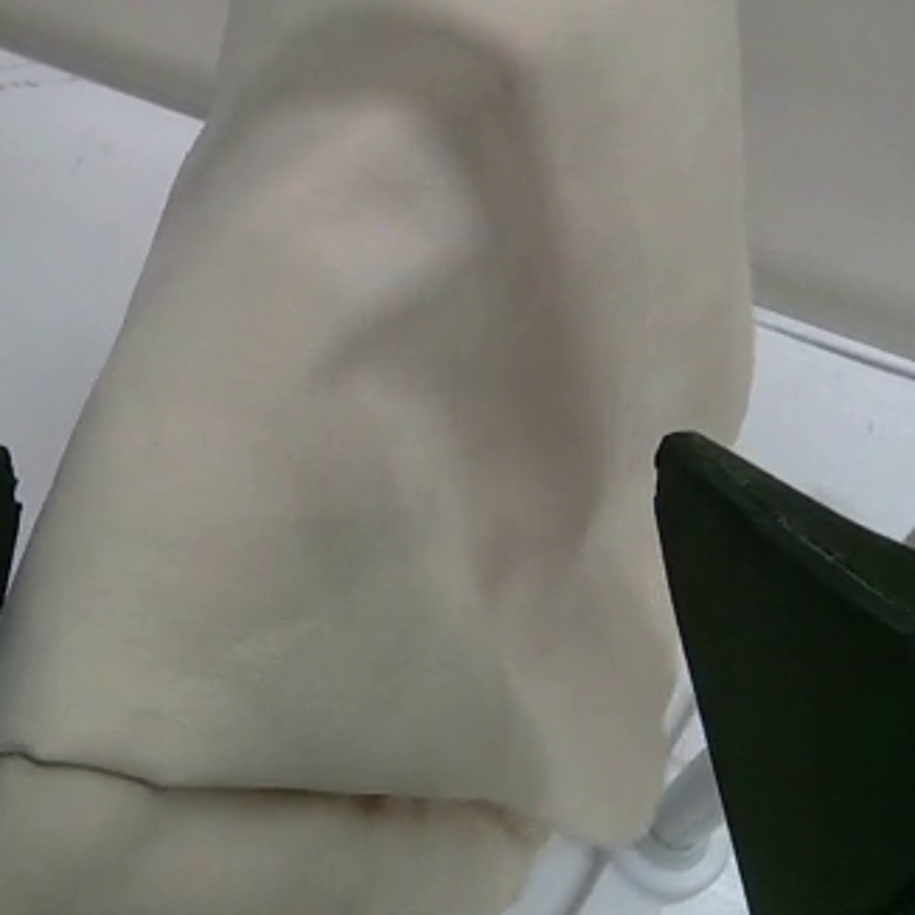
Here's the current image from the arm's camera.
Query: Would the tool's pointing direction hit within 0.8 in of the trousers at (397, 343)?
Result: Yes.
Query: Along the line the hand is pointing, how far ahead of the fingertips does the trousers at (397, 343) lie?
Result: Around 1.6 cm.
